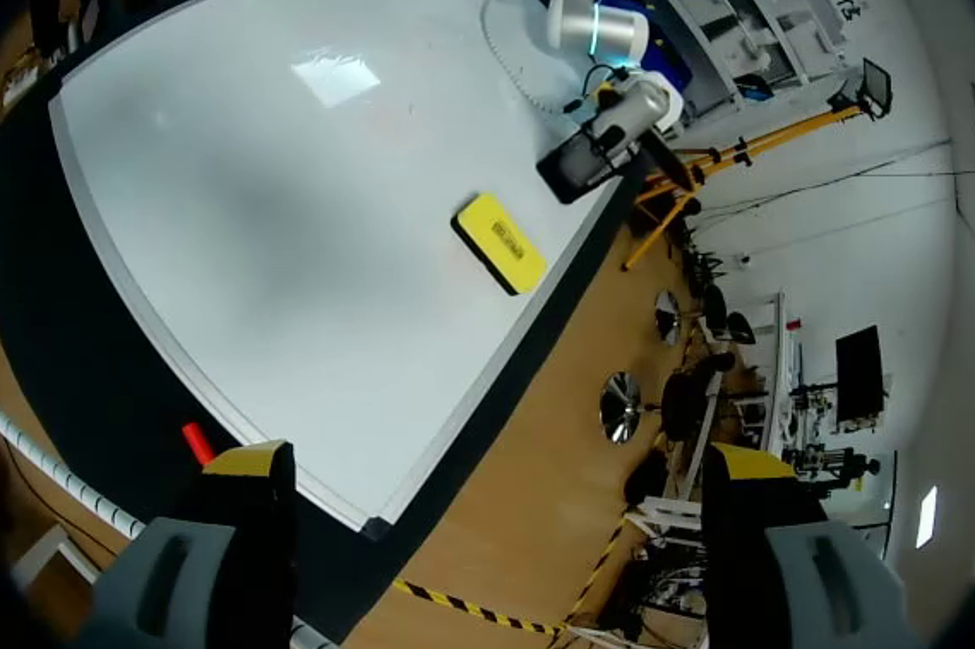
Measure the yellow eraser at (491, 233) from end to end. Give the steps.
Actual size ≈ 11.0 cm
Edges: (468, 205), (535, 285)
Size in the image = √((535 - 468)² + (285 - 205)²) = 104 px
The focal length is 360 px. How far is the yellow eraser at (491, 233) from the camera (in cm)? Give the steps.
Depth = focal length · actual size / size in the image = 360 · 11.0 / 104 = 38.1 cm
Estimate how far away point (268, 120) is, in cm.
26.0
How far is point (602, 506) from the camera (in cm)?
152.7
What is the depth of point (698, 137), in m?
2.040
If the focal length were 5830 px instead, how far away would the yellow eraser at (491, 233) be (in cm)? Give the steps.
Depth = focal length · actual size / size in the image = 5830 · 11.0 / 104 = 616.6 cm
